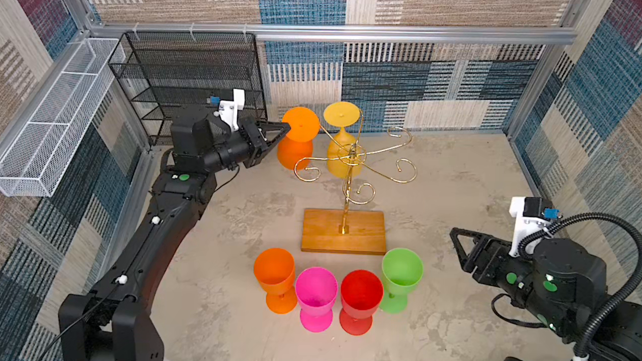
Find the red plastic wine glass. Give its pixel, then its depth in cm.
(362, 290), 78.0 cm
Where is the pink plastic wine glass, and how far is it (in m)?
(317, 287), 0.817 m
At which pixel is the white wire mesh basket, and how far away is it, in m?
(34, 165), 0.713 m
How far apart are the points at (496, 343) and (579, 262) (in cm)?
48.9
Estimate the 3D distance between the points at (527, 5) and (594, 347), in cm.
83.1
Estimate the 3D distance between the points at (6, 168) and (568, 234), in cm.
127.6
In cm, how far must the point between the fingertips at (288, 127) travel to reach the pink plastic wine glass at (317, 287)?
34.7
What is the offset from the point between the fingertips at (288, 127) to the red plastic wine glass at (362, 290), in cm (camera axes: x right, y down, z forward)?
14.9, 33.0, 3.1
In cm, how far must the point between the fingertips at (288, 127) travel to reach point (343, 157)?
12.5
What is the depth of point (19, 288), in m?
0.73
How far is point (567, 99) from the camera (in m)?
1.00
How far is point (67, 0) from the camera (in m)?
0.88
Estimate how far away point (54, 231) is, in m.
0.83
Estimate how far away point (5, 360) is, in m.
0.70
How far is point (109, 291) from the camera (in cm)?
44.4
